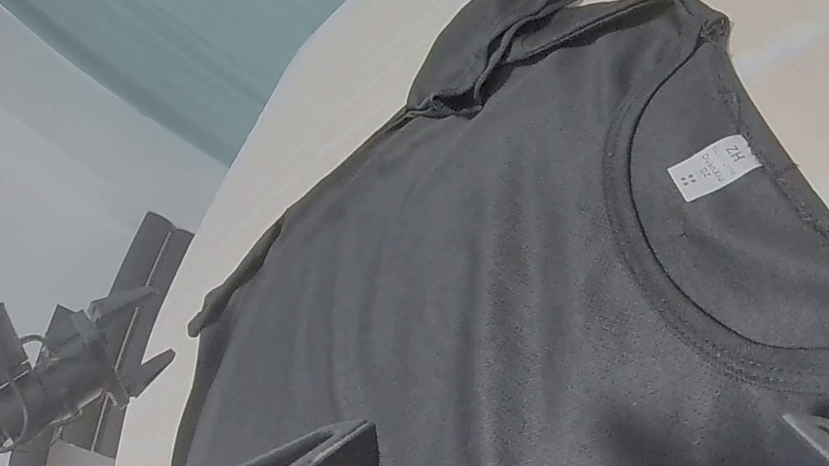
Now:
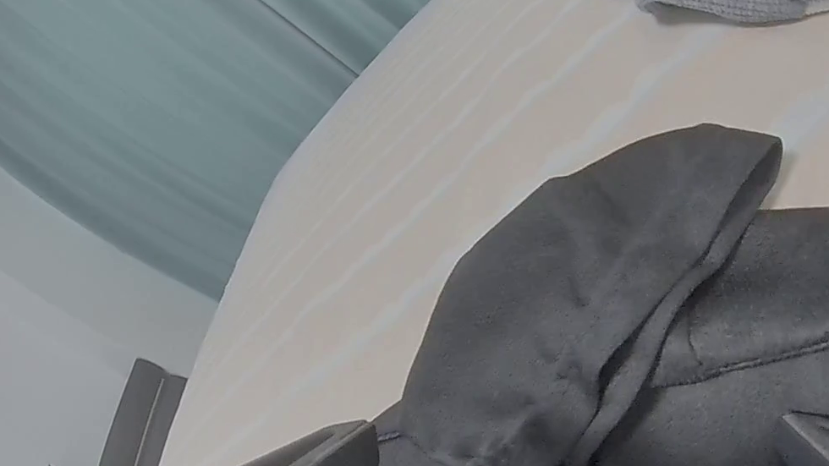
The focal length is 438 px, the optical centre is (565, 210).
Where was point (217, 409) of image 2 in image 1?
[249, 200]
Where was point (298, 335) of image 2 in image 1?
[325, 129]
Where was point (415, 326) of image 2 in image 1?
[404, 97]
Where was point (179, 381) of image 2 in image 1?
[185, 235]
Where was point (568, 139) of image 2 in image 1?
hidden
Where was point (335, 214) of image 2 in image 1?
[358, 60]
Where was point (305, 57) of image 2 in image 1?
out of view
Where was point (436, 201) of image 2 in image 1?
[426, 41]
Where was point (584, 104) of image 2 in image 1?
out of view
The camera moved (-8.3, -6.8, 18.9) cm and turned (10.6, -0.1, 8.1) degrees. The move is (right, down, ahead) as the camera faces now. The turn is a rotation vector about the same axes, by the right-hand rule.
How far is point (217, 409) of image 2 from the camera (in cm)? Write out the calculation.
In image 1: (249, 200)
Lens distortion: too large to triangulate
Depth ~ 40.8 cm
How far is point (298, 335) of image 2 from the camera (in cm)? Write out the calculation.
In image 1: (325, 129)
Lens distortion: too large to triangulate
Depth ~ 32.8 cm
